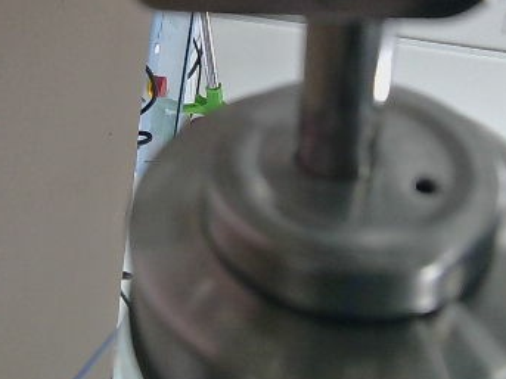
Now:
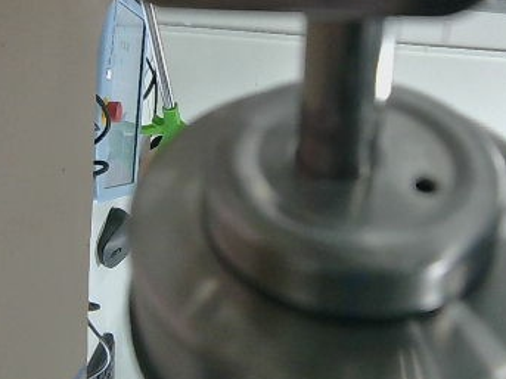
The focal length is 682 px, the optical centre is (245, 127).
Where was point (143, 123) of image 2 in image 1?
[186, 101]
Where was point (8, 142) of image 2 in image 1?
[60, 99]
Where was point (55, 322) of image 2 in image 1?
[90, 284]
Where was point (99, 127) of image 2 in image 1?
[145, 99]
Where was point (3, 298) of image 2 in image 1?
[44, 254]
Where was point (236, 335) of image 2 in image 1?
moved
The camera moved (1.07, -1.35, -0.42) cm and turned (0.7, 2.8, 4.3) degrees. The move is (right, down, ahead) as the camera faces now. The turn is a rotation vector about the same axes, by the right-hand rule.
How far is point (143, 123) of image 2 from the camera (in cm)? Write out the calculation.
In image 1: (186, 101)
Lens distortion: small
Without the rotation = (186, 101) rotated by (-0.7, -2.8, -4.3) degrees = (151, 115)
Disparity in x = 151 - 143 = 8 px, too small to triangulate
Depth by eye ≈ 115.2 cm
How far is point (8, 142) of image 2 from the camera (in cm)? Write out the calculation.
In image 1: (60, 99)
Lens distortion: small
Without the rotation = (60, 99) rotated by (-0.7, -2.8, -4.3) degrees = (23, 122)
Disparity in y = 122 - 142 = -20 px
Pixels from centre = 122 - 127 = -5 px
Depth = (focal length * move down - pixels from centre * move ahead) / disparity = (682 * (-1.35) - (-5) * (-0.42)) / (-20) = (-920.7 - 2.1) / (-20) = -922.8 / (-20) = 46.1 cm
